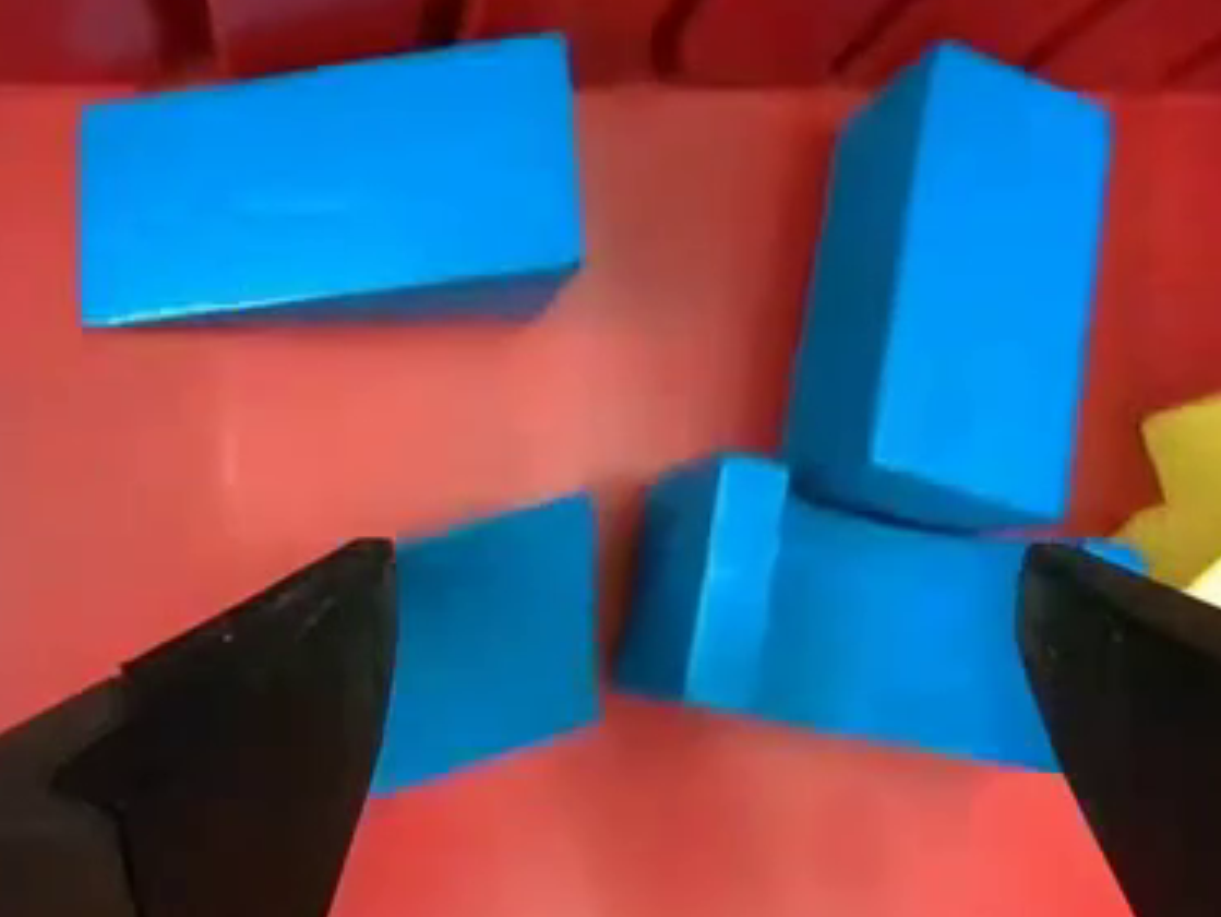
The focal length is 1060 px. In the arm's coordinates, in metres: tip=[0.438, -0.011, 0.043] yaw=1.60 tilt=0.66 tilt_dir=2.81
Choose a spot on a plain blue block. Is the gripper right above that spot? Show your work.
Plain blue block: at (492, 692)
Going straight down, the gripper lands at: (622, 611)
Offset right in the picture ≈ -0.017 m
Offset up in the picture ≈ -0.010 m
Picture right, in the arm's axes = (cos(yaw), sin(yaw)) = (cos(1.60), sin(1.60)) = (-0.029, 1.000)
Picture up, in the arm's axes = (-sin(yaw), cos(yaw)) = (-1.000, -0.029)
Move = offset right × picture right + offset up × picture up = -0.017 × (-0.029, 1.000) + (-0.010) × (-1.000, -0.029) = (0.010, -0.017) m
New position = tip + move = (0.438, -0.011) + (0.010, -0.017) = (0.448, -0.028) m
Length of the move = √(0.010² + (-0.017)²) = 0.01972 m
Lined up (within 0.02 m)? 0.01972 < 0.02, so yes
